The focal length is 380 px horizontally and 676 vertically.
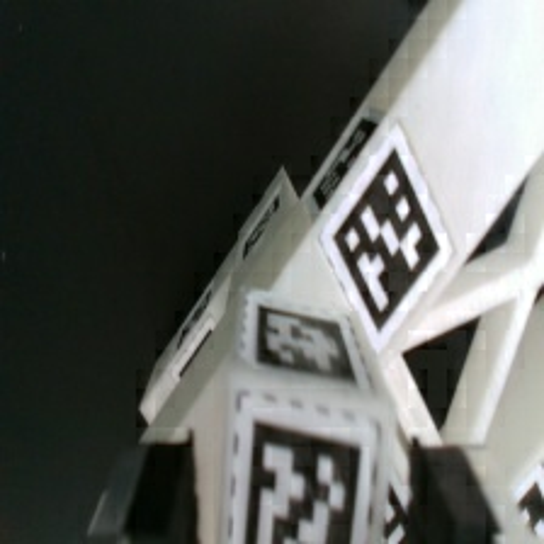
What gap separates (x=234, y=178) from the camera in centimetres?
19.1

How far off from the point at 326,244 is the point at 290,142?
10.5 centimetres

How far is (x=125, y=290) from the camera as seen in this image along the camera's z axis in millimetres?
198

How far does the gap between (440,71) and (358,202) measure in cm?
2.4

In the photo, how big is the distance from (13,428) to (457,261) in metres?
0.224

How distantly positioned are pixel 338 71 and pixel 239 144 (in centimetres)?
5.2

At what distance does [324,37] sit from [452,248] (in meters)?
0.111

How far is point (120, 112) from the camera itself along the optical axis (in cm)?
18.6

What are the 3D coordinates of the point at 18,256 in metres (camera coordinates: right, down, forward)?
(-0.130, -0.003, 0.194)

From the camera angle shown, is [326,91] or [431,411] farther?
[431,411]

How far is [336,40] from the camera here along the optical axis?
0.601 ft

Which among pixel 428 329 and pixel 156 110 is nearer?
pixel 428 329

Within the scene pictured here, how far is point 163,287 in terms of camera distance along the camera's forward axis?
19.8 centimetres

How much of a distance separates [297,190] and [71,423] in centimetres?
14.0

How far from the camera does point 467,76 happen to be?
8.6cm

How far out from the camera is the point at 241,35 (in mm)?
182

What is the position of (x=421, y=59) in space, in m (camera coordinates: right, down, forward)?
(0.033, -0.026, 0.087)

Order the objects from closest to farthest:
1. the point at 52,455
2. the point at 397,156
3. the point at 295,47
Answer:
the point at 397,156 → the point at 295,47 → the point at 52,455

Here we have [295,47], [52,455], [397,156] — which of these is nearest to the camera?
[397,156]

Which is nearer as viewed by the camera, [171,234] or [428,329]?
[428,329]

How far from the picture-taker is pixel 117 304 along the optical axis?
0.199m

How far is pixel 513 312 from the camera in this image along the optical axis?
0.105 m

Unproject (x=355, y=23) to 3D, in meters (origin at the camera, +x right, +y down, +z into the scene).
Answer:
(0.038, -0.065, 0.182)
